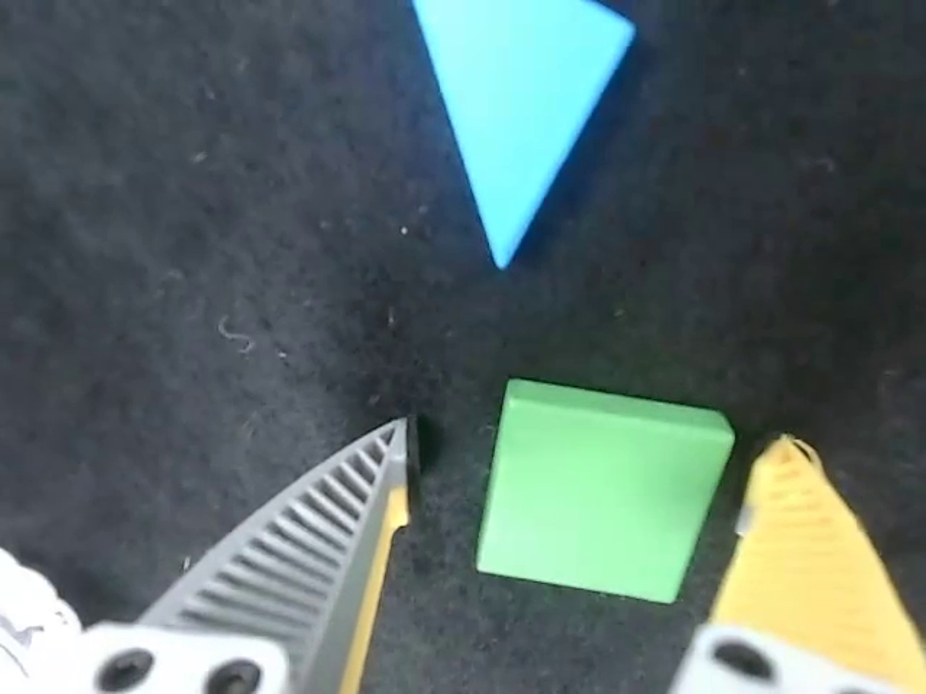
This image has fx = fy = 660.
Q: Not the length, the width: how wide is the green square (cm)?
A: ~3.4 cm.
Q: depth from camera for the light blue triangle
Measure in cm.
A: ~8.2 cm.
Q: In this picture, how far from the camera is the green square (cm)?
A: ~10.4 cm.
